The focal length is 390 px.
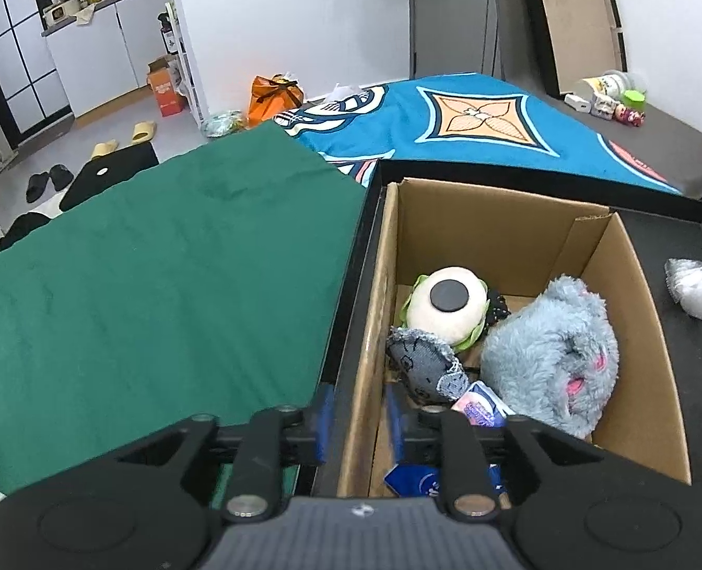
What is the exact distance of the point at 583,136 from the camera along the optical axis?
459 millimetres

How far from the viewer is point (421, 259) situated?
0.906 feet

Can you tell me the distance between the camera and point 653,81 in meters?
0.651

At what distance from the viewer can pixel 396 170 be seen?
1.263 ft

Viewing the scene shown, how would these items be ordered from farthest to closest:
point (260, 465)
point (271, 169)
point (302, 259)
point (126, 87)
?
point (126, 87) > point (271, 169) > point (302, 259) > point (260, 465)

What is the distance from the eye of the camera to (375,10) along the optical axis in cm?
129.9

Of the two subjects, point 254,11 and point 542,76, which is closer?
point 542,76

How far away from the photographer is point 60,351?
12.06 inches

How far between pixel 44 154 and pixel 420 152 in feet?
8.431

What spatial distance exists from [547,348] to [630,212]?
287mm

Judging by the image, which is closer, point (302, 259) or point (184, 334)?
point (184, 334)

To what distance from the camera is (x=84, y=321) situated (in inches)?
12.91

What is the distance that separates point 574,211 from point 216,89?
1401 millimetres

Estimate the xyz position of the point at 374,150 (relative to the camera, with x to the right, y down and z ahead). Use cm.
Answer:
(2.8, -16.9, 46.6)

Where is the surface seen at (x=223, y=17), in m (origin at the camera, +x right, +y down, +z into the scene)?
(-0.456, -0.950, 1.086)

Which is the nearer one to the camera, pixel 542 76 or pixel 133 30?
pixel 542 76

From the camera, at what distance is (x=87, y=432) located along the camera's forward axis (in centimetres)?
24.9

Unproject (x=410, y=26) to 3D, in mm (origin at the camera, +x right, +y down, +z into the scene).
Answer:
(249, -1127, 1411)

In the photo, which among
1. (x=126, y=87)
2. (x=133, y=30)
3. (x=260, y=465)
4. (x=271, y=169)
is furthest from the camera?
(x=126, y=87)

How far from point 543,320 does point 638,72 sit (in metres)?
0.981

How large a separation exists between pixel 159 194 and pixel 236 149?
0.406 ft

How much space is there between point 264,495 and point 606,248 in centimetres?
25.1

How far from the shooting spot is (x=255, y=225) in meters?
0.389
